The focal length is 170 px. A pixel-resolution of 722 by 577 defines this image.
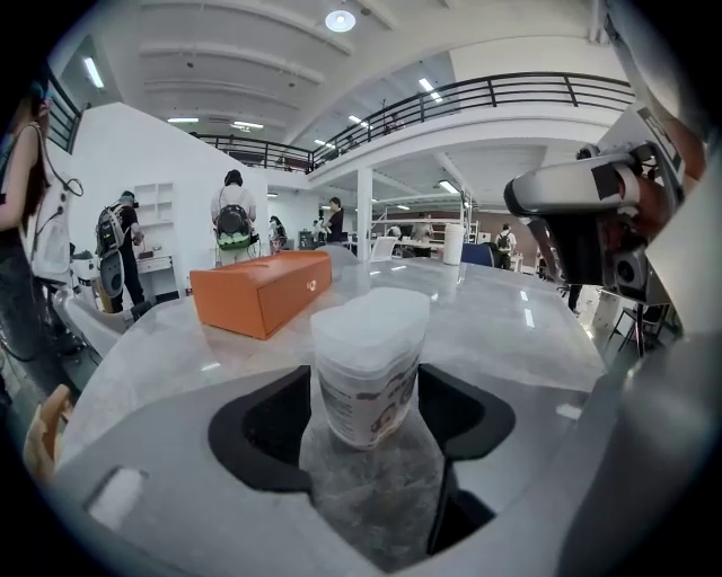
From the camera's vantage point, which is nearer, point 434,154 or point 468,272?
point 468,272

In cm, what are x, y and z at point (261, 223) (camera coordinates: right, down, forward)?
(-195.2, -114.3, 286.5)

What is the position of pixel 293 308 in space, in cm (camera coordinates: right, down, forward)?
(-10.3, 3.7, 24.1)

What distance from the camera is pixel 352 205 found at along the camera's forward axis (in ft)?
20.40

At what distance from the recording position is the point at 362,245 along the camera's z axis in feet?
11.98

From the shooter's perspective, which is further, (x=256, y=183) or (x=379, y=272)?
(x=256, y=183)

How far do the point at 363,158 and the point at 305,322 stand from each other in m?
3.94

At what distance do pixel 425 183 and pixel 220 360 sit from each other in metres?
5.77

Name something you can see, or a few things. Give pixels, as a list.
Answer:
- cotton swab container (368,376)

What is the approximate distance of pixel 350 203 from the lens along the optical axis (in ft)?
20.20

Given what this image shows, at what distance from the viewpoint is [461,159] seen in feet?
9.26

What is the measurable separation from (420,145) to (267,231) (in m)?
3.16

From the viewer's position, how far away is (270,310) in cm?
18.9

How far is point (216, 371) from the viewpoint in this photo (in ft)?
0.41

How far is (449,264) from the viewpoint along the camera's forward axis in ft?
2.38

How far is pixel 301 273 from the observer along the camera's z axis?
25.7 cm

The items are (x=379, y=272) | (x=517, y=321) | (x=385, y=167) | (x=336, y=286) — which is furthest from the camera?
(x=385, y=167)

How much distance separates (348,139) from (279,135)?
4.51m
